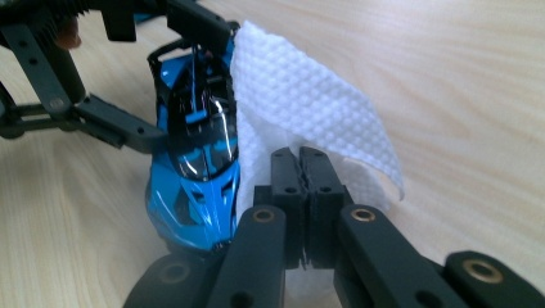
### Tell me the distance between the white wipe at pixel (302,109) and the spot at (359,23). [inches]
about 6.1 inches

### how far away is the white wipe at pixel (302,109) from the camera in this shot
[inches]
about 3.3 inches

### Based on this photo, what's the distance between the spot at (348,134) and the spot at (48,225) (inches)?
about 7.6 inches

